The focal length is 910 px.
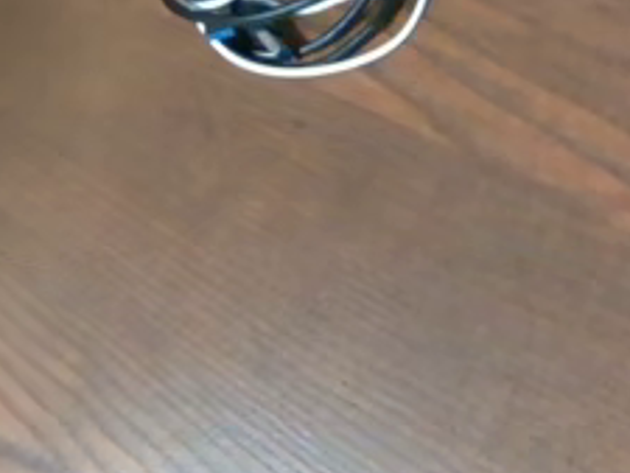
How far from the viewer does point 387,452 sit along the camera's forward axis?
0.319 meters

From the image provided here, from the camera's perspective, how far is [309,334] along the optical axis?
0.337 m

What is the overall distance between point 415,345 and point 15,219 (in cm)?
18.5

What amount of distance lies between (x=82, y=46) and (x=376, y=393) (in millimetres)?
206

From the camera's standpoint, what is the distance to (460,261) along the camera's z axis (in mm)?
327

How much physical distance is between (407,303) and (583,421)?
0.228 ft

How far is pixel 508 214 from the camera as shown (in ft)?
1.072

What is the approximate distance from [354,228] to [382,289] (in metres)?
0.026

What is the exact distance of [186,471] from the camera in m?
0.339

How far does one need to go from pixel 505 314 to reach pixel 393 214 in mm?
54

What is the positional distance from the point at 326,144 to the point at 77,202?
11.2 centimetres

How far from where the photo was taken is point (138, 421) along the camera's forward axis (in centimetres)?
34.9

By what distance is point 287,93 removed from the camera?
0.366 metres

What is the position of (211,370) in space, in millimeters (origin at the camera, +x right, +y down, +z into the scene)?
(-40, 51, 346)

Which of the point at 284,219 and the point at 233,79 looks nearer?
the point at 284,219

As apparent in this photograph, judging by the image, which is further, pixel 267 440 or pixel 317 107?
pixel 317 107

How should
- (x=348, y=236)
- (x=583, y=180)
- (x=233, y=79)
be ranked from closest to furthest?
(x=583, y=180)
(x=348, y=236)
(x=233, y=79)

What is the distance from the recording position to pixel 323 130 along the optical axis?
35.7 centimetres

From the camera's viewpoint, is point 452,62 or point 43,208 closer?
point 452,62

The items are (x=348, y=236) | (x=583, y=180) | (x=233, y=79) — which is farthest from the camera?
(x=233, y=79)

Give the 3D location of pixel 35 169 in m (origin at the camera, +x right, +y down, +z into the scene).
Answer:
(-0.125, -0.030, 0.395)

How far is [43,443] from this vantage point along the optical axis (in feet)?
1.180

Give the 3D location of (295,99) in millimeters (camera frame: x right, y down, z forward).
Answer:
(-9, -55, 364)
